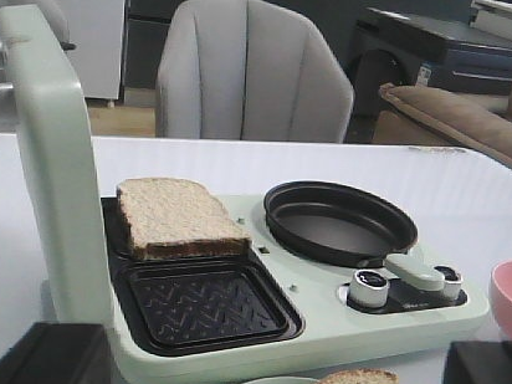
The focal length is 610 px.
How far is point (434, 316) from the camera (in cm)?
53.5
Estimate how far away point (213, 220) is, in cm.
57.8
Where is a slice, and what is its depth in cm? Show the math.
Location: (173, 218)
Endpoints: (124, 219), (227, 215)
Size in pixels = sqrt((227 - 124)**2 + (219 - 215)**2) = 103 px
True size ~ 9.8 cm
Depth = focal length * true size / size in pixels = 610 * 9.8 / 103 = 58.0 cm
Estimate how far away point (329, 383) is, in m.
0.47
